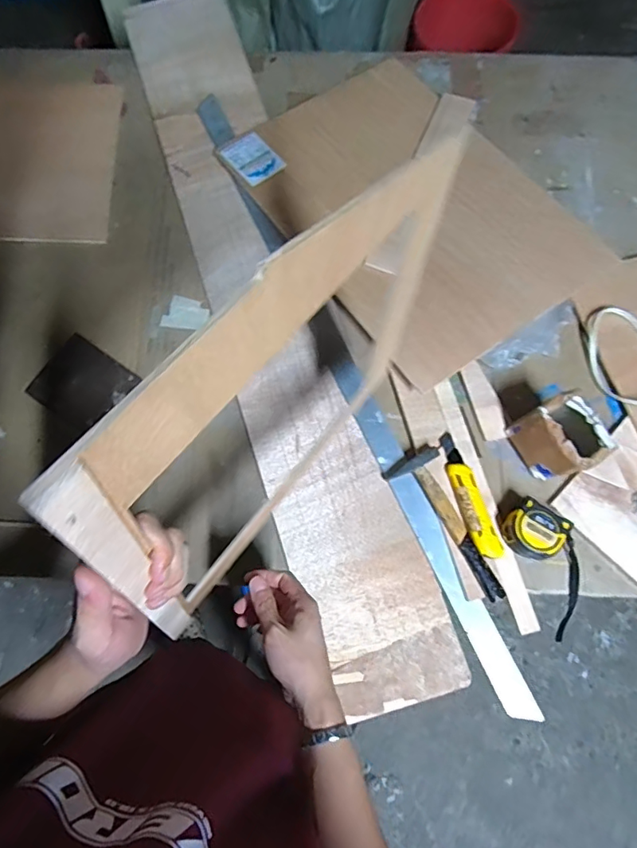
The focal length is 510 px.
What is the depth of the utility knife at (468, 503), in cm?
66.8
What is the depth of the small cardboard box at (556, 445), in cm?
65.1
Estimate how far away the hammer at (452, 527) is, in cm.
66.0
